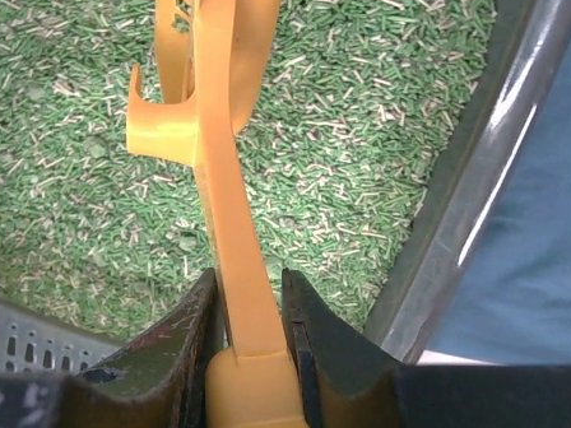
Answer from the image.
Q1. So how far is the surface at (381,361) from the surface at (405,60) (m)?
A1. approx. 0.162m

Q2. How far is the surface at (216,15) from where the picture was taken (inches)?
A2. approx. 5.4in

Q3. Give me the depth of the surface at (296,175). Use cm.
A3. approx. 24.3cm

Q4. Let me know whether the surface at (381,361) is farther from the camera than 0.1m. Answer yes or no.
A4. no

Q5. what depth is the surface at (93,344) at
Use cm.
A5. approx. 25.8cm

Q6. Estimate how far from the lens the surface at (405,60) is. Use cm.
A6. approx. 21.3cm

